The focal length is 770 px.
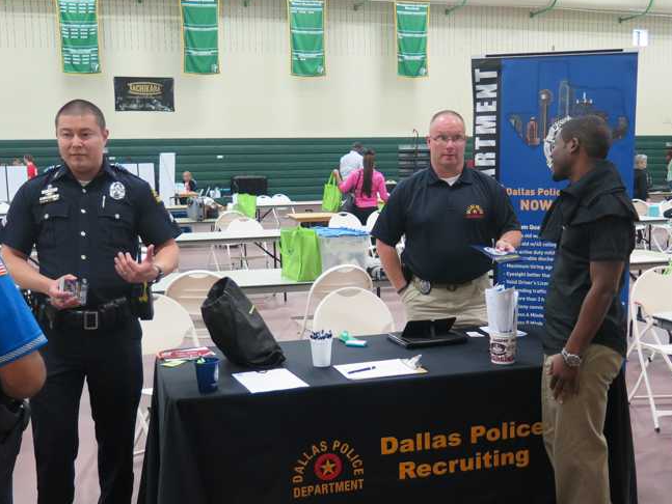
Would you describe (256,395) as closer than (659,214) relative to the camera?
Yes

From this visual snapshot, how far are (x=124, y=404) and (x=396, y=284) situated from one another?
4.63 feet

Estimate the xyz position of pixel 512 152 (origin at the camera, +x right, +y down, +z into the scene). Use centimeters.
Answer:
(99, -56, 433)

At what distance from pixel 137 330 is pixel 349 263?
9.25 feet

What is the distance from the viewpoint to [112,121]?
1451cm

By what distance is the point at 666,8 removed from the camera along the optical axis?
15991mm

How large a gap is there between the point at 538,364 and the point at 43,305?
180 cm

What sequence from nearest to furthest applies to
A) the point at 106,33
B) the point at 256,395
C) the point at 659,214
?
the point at 256,395 → the point at 659,214 → the point at 106,33

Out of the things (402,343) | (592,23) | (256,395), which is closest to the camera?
(256,395)

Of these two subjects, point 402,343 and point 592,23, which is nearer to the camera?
point 402,343

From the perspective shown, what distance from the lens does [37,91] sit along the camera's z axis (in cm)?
1425

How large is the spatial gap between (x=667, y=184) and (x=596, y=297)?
16841 millimetres

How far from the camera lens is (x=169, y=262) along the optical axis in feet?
9.34

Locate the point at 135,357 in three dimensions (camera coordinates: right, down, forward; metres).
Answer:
(-0.73, 0.38, 2.83)

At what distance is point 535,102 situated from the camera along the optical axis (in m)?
4.25

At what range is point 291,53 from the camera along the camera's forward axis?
14986mm

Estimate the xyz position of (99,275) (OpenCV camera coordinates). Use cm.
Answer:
(-83, 8, 274)

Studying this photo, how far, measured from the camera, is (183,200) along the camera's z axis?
13.1 m

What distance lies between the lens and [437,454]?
2839mm

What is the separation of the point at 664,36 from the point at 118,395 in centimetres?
1770

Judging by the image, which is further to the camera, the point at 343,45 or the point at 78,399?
the point at 343,45

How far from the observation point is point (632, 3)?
15708 mm

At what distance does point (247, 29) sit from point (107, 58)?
8.70 feet
